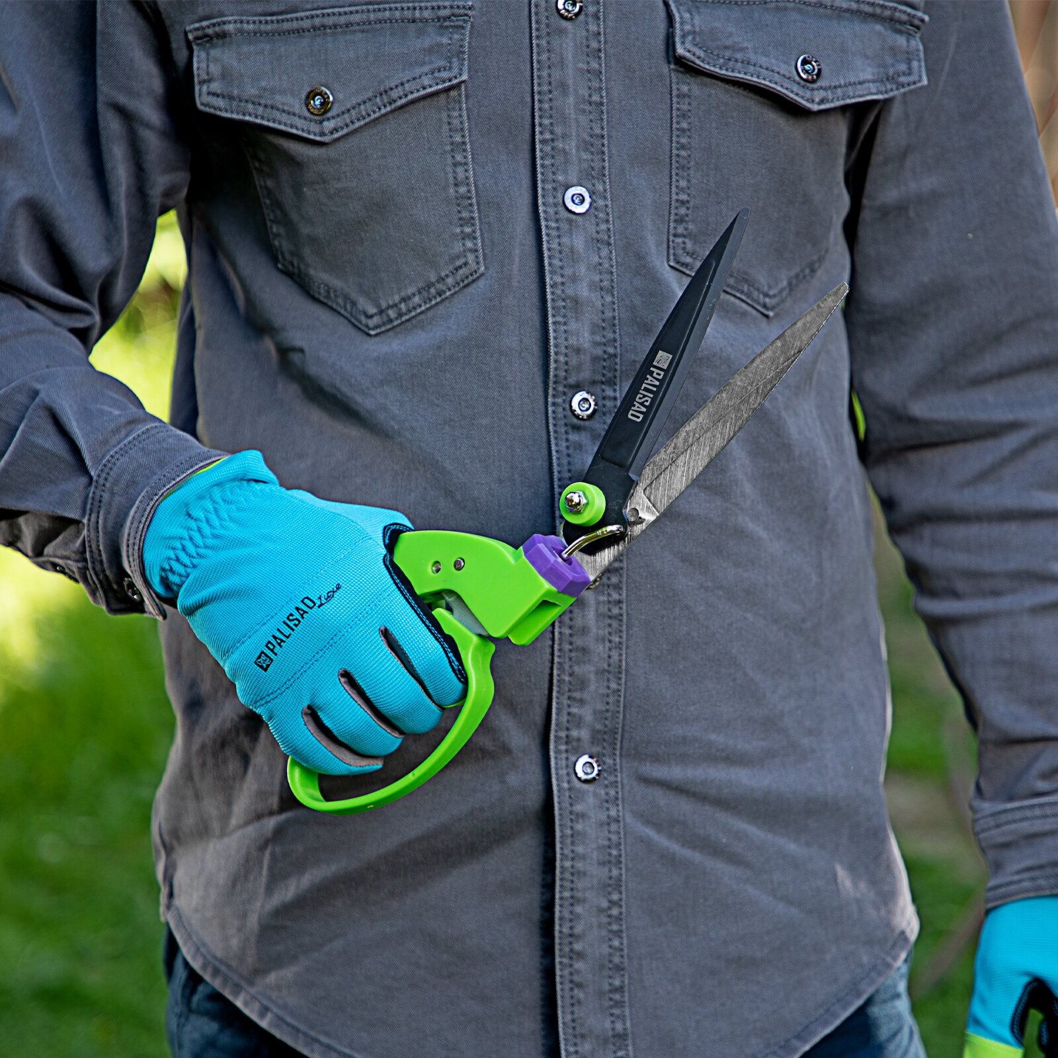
Measured from the camera, the blue gardening glove at pixel (x=305, y=613) is 813 mm away.
The distance from the blue gardening glove at pixel (x=305, y=613) to the purple plastic joint at pixel (x=555, y=564) is 114 mm.
The black coated blade at pixel (x=657, y=381) sits 827 mm from the camera.
The glove cuff at pixel (x=195, y=518) sits 842 mm from the camera.
